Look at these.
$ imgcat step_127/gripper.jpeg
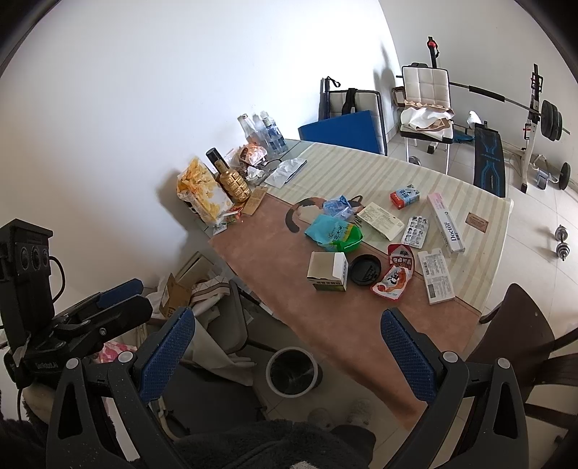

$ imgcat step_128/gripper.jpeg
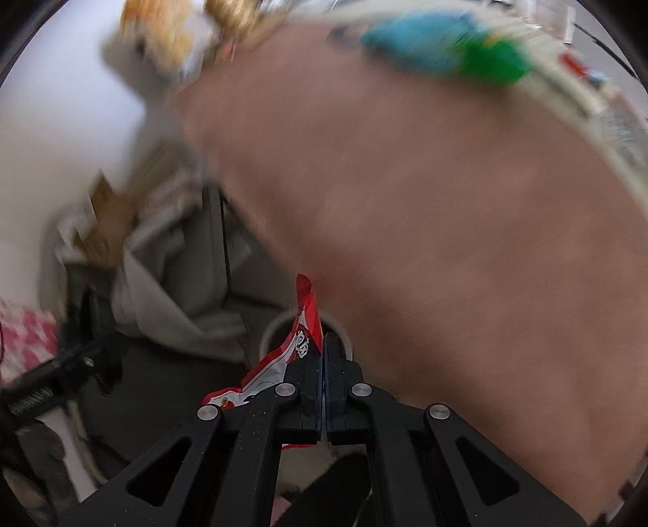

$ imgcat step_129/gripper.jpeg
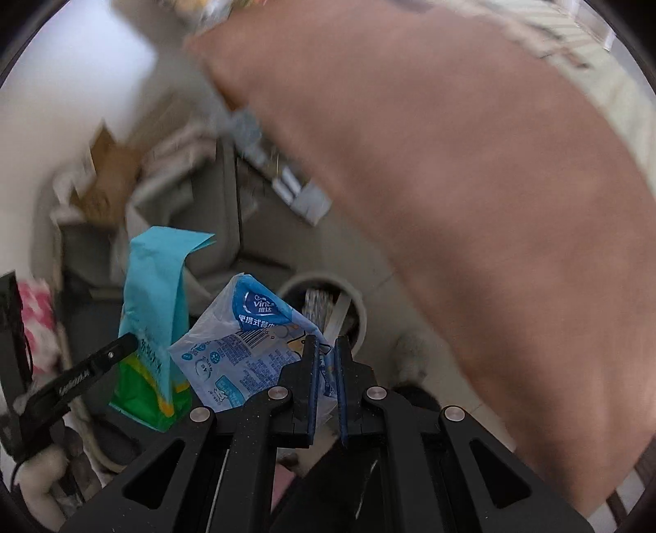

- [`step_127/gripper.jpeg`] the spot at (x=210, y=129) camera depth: 901mm
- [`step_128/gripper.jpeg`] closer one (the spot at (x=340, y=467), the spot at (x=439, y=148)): the spot at (x=439, y=148)
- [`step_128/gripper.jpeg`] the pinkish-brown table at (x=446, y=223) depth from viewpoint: 133mm
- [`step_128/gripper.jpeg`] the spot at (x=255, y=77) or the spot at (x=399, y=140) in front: the spot at (x=399, y=140)
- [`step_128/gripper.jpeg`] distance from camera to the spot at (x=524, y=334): 103mm
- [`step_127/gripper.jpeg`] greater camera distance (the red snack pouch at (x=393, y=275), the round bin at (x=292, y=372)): the round bin
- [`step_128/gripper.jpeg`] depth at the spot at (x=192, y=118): 271mm
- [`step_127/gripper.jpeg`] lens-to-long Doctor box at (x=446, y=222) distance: 502mm
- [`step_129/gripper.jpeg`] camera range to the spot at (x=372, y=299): 821mm
